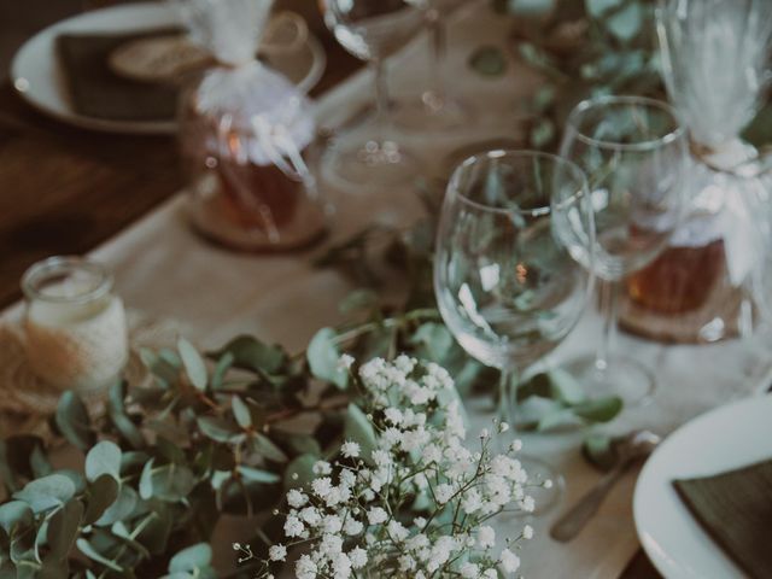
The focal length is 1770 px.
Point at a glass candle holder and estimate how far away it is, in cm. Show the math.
Position in the image: (74, 323)
Endpoints: (56, 257), (92, 389)
Size in the image = √((92 − 56)² + (389 − 257)²) = 137 px
True size ≈ 7.7 cm
Distance = focal length × true size ÷ size in the image = 1770 × 7.7 ÷ 137 = 99.5 cm
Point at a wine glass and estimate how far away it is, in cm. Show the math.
Position in the image: (514, 265)
Endpoints: (514, 152), (543, 507)
Size in the image = √((543 − 514)² + (507 − 152)²) = 356 px
True size ≈ 18.0 cm
Distance = focal length × true size ÷ size in the image = 1770 × 18.0 ÷ 356 = 89.5 cm
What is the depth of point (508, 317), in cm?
90.0
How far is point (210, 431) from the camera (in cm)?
88.4
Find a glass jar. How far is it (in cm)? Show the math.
Position in the image: (250, 163)
Endpoints: (226, 69), (272, 250)
Size in the image = √((272 − 226)² + (250 − 69)²) = 187 px
True size ≈ 12.1 cm
Distance = focal length × true size ÷ size in the image = 1770 × 12.1 ÷ 187 = 114.5 cm
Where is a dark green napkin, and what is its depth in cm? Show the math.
Position in the image: (110, 85)
Endpoints: (57, 45), (173, 118)
Size in the image = √((173 − 57)² + (118 − 45)²) = 137 px
True size ≈ 9.7 cm
Distance = focal length × true size ÷ size in the image = 1770 × 9.7 ÷ 137 = 125.3 cm
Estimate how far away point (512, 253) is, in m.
0.888
